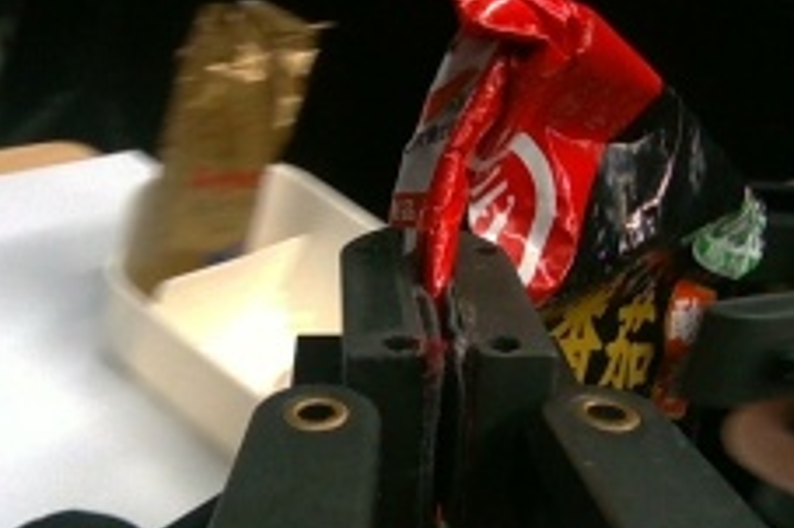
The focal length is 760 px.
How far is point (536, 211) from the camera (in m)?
0.13
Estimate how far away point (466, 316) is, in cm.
8.6
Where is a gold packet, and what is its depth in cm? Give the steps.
Pixel: (246, 61)
Endpoints: (181, 272), (264, 1)
Size in the image = sqrt((264 - 181)**2 + (272 - 1)**2) = 283 px
Physical size ~ 14.2 cm
Depth = focal length * physical size / size in the image = 760 * 14.2 / 283 = 38.1 cm
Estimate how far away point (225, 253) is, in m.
0.42
